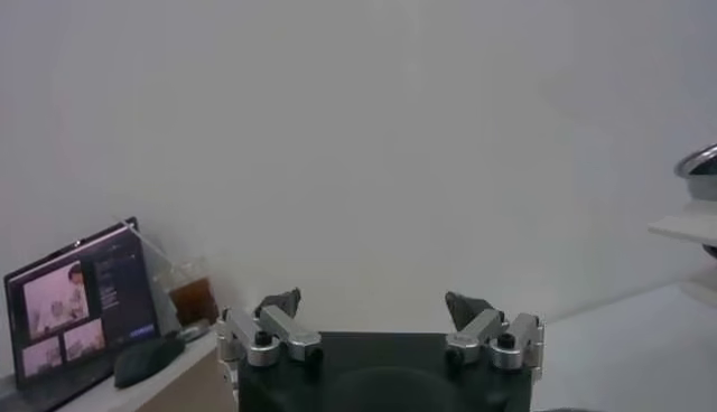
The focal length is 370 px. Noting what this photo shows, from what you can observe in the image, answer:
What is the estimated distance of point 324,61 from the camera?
64.7 cm

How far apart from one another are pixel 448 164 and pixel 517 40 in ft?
0.73

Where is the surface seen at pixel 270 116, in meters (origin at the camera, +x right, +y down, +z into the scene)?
(-0.165, -0.166, 0.675)

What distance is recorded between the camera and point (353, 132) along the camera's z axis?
0.65 metres

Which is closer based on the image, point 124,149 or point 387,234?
point 387,234

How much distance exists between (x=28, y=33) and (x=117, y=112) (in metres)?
0.25

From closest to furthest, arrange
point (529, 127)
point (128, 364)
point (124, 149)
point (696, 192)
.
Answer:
1. point (696, 192)
2. point (128, 364)
3. point (529, 127)
4. point (124, 149)

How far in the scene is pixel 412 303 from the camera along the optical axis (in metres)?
0.66

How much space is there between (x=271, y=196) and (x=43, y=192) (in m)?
0.53

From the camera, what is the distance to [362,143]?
0.65 m

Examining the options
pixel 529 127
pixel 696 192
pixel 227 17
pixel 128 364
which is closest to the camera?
pixel 696 192

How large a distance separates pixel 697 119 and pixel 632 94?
0.321ft

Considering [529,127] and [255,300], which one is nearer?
[529,127]

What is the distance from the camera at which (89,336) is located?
73.1cm

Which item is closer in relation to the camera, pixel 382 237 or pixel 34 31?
pixel 382 237

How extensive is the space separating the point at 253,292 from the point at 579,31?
717 mm

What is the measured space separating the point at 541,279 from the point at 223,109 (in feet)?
2.11

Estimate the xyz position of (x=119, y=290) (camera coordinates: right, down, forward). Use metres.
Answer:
(-0.480, 0.165, 0.727)

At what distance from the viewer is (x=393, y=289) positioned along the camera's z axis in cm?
66.2

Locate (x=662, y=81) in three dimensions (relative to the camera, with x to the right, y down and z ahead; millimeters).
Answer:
(459, -192, 554)

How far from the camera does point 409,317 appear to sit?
0.66 metres

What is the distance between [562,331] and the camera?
22.48 inches

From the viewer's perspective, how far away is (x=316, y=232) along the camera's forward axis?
2.226ft
